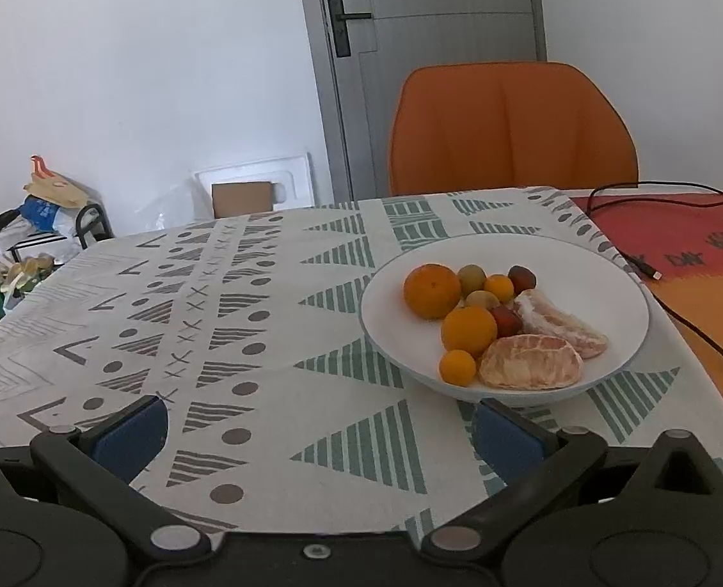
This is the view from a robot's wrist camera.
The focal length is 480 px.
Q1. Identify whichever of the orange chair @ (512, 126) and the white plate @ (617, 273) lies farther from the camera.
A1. The orange chair

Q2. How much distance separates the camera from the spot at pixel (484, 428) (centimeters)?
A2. 12.2 centimeters

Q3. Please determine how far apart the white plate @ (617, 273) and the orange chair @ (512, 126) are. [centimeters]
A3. 59.1 centimeters

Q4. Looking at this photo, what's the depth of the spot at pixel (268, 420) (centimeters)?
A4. 29.7 centimeters

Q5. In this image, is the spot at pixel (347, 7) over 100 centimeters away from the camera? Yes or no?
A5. Yes

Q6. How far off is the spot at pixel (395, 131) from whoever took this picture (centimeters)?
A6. 78.0 centimeters

